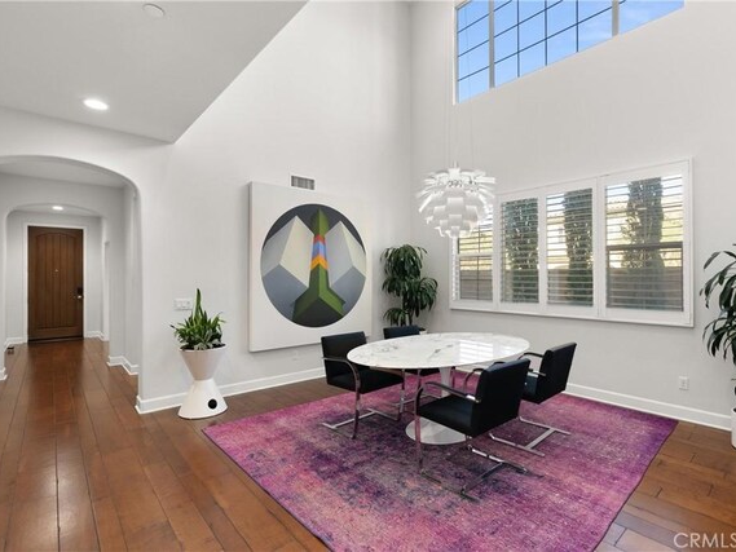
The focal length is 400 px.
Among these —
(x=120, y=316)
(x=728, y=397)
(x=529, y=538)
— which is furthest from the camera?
(x=120, y=316)

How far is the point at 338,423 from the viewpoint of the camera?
363 cm

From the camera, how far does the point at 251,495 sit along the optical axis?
249cm

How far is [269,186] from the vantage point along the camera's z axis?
4754 millimetres

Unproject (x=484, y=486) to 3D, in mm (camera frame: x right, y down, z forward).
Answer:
(749, 1351, 2525)

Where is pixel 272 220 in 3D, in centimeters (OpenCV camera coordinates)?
(-114, -67, 477)

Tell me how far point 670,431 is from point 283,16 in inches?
169

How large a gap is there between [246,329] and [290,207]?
156cm

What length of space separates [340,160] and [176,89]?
2.82m

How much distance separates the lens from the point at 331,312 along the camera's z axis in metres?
5.33

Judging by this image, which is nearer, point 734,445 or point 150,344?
point 734,445

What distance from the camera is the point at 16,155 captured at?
3.40 metres

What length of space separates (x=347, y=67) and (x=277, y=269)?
3142 mm

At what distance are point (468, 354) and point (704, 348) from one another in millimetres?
2325

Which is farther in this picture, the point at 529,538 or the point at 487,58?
the point at 487,58

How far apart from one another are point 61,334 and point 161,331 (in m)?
5.87

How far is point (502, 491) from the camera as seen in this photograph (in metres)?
2.47

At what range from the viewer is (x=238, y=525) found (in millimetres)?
2199

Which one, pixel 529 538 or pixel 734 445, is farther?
pixel 734 445

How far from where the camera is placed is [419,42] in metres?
6.38

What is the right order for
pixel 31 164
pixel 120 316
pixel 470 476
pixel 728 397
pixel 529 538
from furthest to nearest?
pixel 120 316, pixel 31 164, pixel 728 397, pixel 470 476, pixel 529 538

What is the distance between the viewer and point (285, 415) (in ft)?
12.7

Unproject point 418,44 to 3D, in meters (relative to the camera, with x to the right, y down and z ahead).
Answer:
(0.82, -3.75, 6.40)
